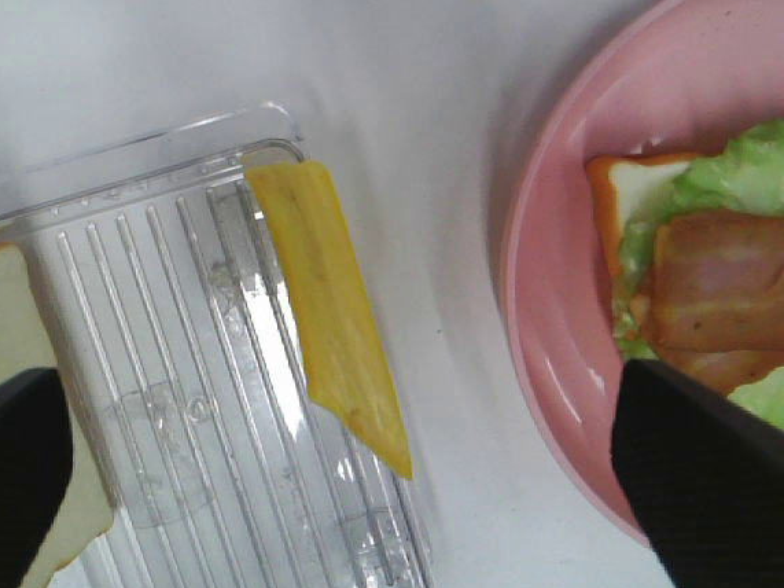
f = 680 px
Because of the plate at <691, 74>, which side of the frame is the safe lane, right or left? left
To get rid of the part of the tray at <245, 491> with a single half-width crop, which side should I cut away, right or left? left
